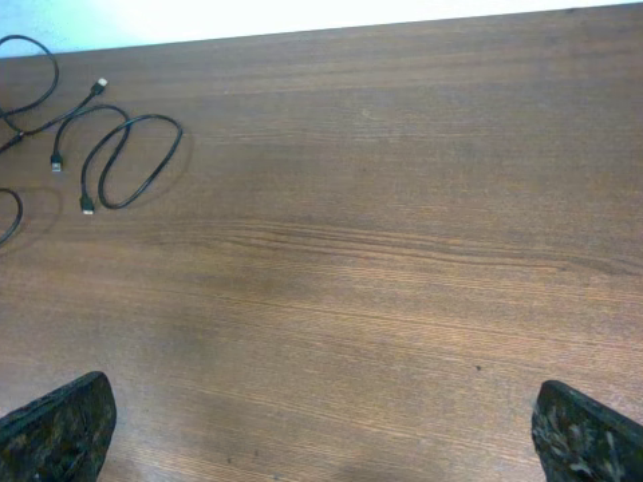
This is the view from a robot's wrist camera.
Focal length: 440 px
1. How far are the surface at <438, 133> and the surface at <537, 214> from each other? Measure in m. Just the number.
0.164
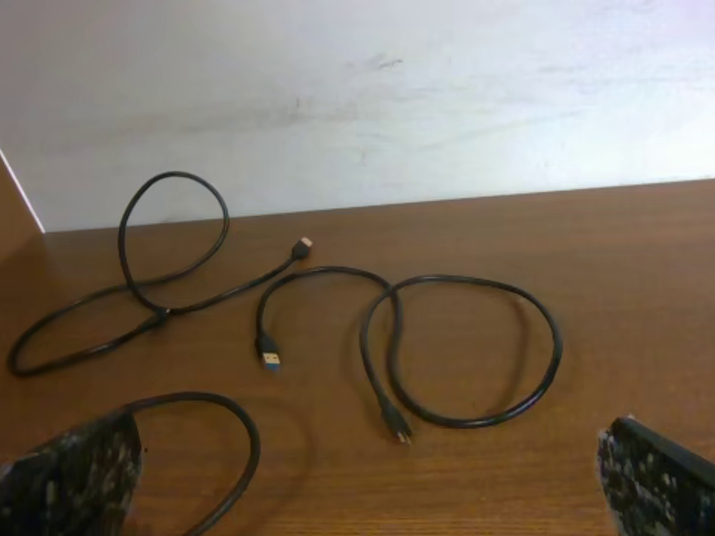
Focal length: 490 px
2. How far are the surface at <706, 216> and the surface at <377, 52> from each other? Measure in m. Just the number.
0.397
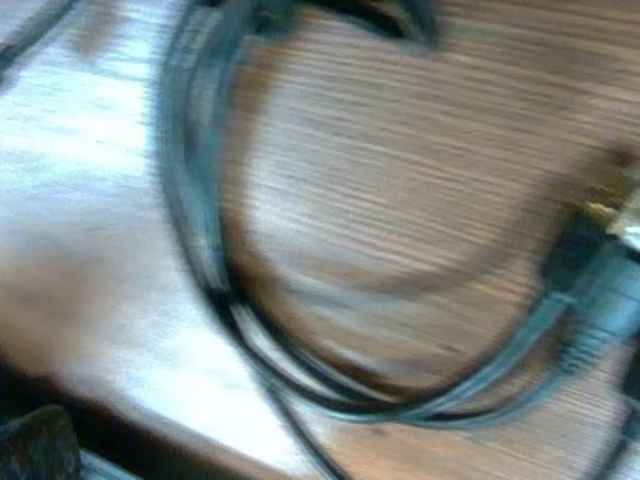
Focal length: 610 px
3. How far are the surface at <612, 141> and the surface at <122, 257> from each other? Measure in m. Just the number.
0.191
